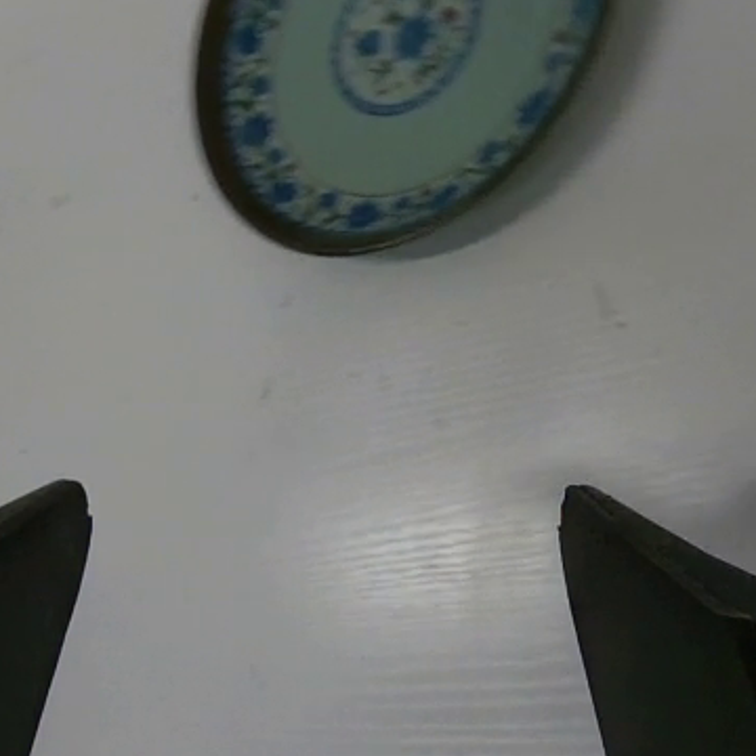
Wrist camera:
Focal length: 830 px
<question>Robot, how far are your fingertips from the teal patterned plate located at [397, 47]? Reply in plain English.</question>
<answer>Estimated at 0.168 m.</answer>
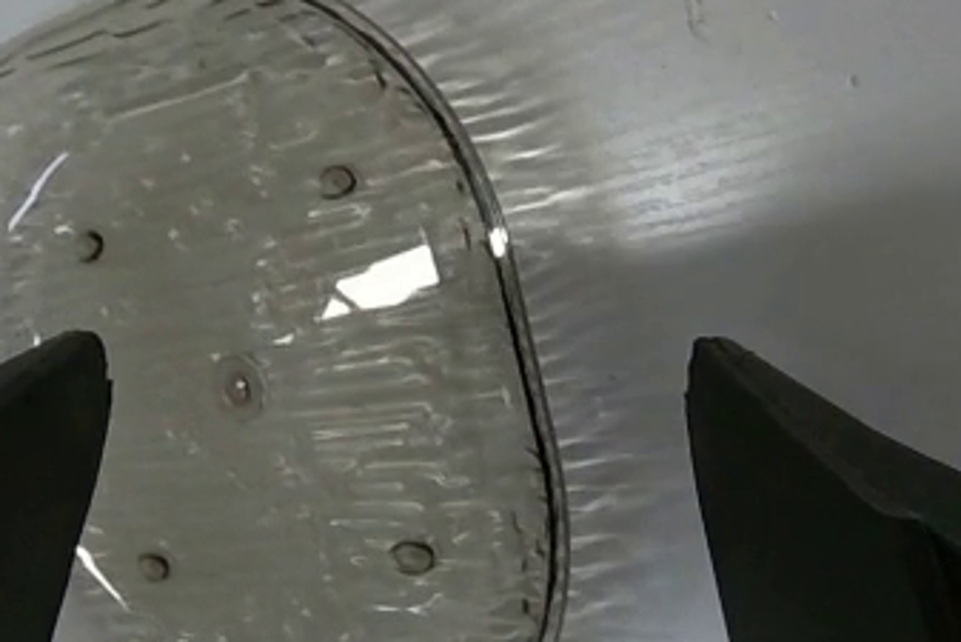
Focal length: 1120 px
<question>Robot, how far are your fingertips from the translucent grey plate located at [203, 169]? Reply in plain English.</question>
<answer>Estimated at 0.075 m.</answer>
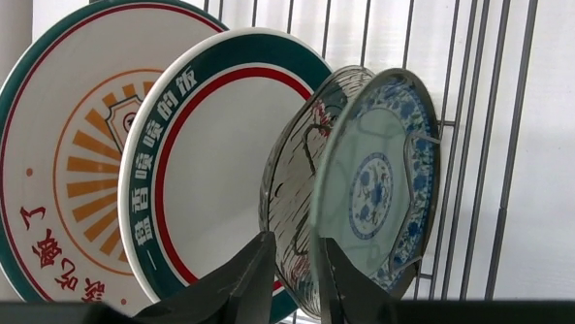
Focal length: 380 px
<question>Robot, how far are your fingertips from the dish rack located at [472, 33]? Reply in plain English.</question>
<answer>Estimated at 0.223 m.</answer>
